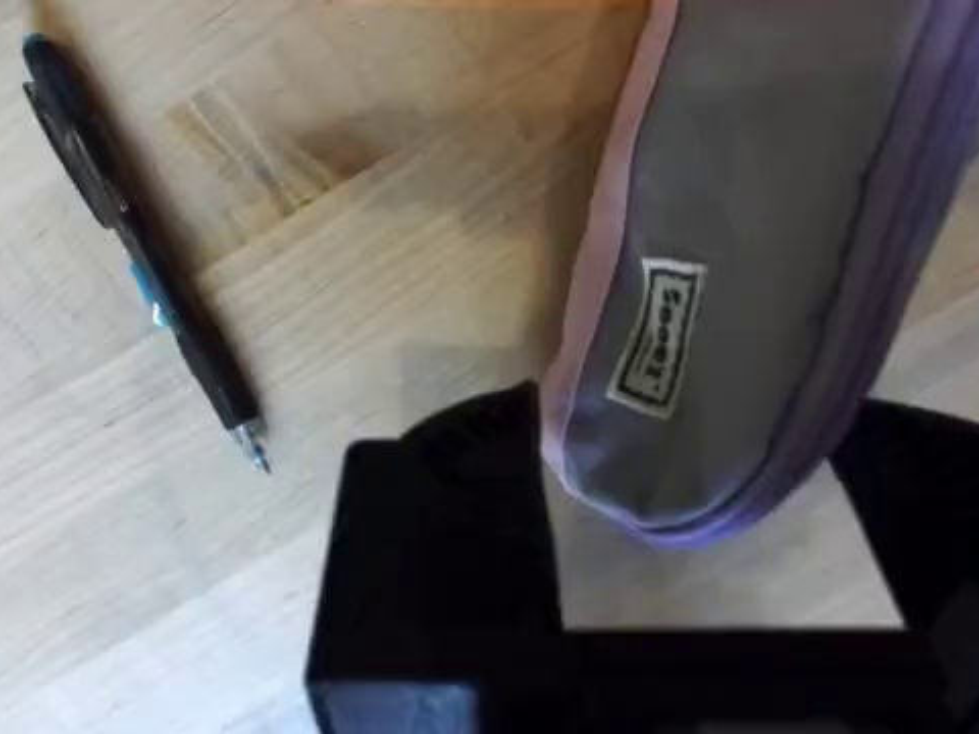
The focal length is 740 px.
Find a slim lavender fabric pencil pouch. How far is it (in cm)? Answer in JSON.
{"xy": [808, 113], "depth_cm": 18.7}
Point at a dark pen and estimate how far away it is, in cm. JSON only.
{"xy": [60, 98], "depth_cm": 22.1}
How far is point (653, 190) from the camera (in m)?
0.22
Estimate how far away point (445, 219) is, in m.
0.24
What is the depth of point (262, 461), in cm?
25.0
